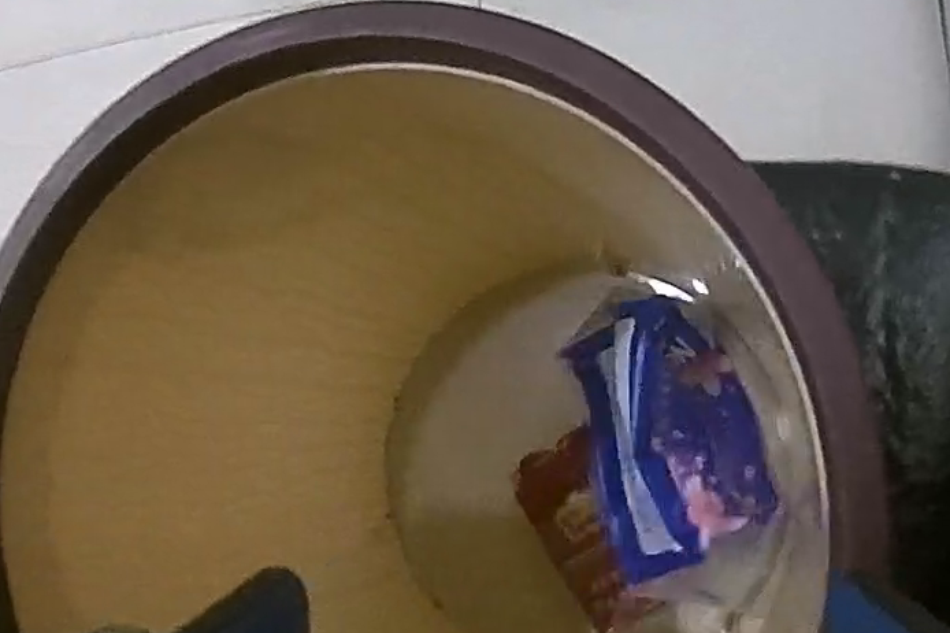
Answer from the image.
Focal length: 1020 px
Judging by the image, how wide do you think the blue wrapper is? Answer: About 67 mm
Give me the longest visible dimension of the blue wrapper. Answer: About 107 mm
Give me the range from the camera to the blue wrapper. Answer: About 394 mm
